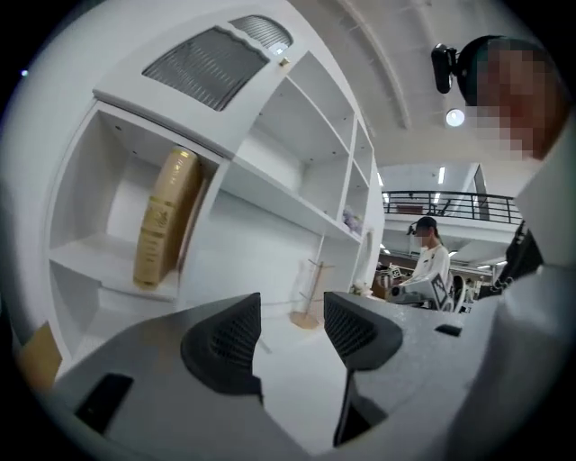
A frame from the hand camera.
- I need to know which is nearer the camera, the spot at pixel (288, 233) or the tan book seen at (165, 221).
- Looks like the tan book seen at (165, 221).
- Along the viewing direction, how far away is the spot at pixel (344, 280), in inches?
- 26.4 in from the camera.
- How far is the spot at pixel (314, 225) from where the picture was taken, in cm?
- The depth is 59.2 cm.
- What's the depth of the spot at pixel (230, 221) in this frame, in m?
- Somewhere near 0.466 m.
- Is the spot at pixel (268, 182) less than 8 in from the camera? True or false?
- False
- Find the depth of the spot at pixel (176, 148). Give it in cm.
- 15.9 cm from the camera.
